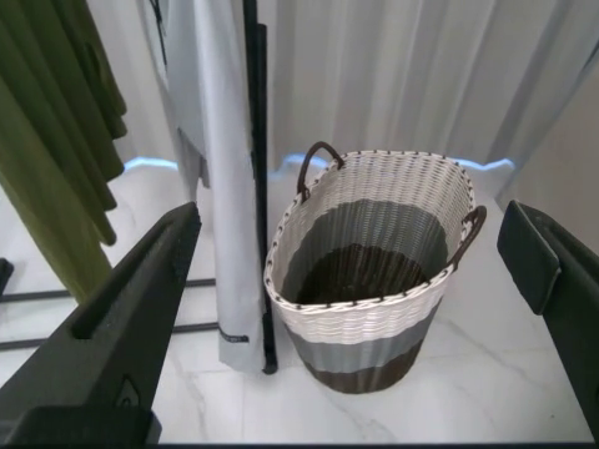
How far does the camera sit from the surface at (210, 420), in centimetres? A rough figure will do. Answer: Looks like 93 cm.
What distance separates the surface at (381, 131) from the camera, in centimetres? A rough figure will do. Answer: 150 cm, roughly.
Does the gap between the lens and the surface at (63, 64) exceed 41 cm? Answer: yes
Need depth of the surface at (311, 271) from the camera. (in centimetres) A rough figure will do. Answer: The surface at (311, 271) sits about 102 cm away.
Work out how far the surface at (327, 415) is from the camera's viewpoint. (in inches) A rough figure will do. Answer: 37 in or so.
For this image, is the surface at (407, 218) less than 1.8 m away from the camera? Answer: yes
